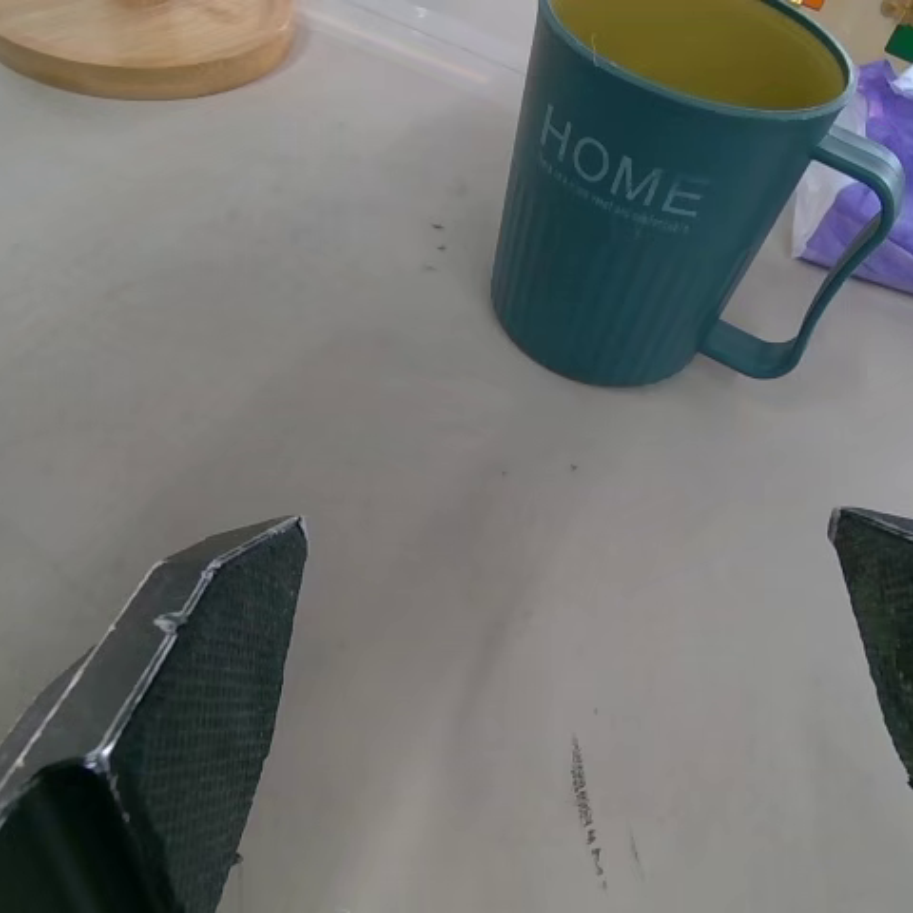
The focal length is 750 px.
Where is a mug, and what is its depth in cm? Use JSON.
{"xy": [678, 118], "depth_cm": 15.8}
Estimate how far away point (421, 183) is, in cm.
27.0
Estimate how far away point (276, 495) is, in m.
0.185
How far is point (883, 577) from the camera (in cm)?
8.9
